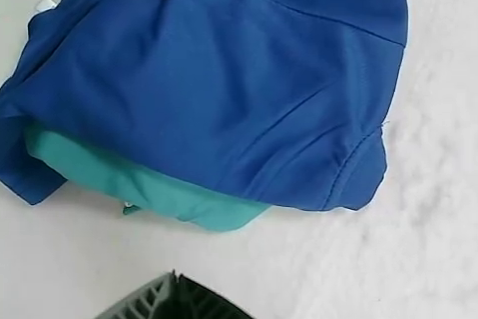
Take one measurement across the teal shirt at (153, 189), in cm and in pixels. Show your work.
Actual size: about 13.9 cm
Opposite edges: (27, 146), (247, 222)
Size in the image = sqrt((247 - 27)^2 + (222 - 146)^2) = 233 px
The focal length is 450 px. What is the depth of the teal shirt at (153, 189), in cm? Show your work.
Distance from the camera = focal length * actual size / size in the image = 450 * 13.9 / 233 = 26.8 cm
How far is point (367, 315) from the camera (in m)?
0.271
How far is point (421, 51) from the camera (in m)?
0.283
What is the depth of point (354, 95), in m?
0.253
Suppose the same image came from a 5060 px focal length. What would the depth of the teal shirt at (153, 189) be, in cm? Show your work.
Distance from the camera = focal length * actual size / size in the image = 5060 * 13.9 / 233 = 301.9 cm
